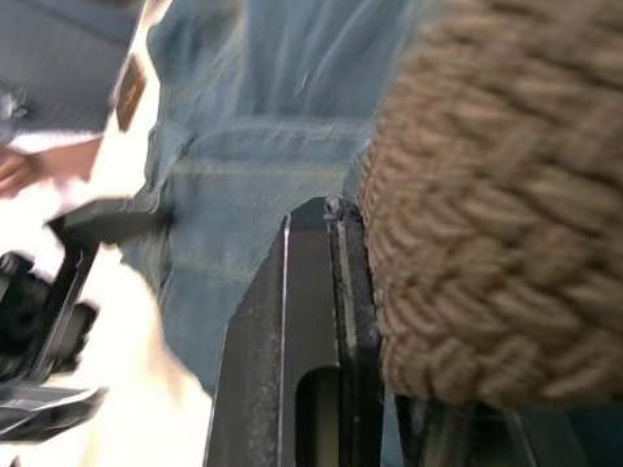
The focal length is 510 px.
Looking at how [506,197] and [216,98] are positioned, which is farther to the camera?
[216,98]

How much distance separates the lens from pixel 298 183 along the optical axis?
0.16 m

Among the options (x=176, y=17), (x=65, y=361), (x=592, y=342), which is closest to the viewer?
(x=592, y=342)

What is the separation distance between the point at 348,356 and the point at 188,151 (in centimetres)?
18.1

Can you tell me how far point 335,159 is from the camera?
154 mm

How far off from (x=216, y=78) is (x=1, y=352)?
19.4 cm

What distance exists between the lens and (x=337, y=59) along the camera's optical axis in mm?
178

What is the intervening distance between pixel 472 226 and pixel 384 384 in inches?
0.87

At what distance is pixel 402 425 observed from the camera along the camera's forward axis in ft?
0.22

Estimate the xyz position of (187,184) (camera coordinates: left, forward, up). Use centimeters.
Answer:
(5.2, 21.7, 2.1)

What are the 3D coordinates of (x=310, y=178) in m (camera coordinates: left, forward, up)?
(0.000, 0.158, 0.017)

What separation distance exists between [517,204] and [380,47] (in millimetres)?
119

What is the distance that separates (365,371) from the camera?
0.204ft

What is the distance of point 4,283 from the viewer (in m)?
0.22

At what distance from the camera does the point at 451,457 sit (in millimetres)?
63

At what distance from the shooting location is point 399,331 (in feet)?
0.20

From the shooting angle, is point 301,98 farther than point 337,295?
Yes

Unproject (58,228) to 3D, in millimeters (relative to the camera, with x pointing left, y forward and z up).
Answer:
(118, 241, 2)

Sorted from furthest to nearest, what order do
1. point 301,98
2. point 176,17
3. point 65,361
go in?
1. point 176,17
2. point 65,361
3. point 301,98

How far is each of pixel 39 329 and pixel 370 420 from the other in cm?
20.9

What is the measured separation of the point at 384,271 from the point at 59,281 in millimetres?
211

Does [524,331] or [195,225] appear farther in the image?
[195,225]

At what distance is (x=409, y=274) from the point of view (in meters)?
0.06
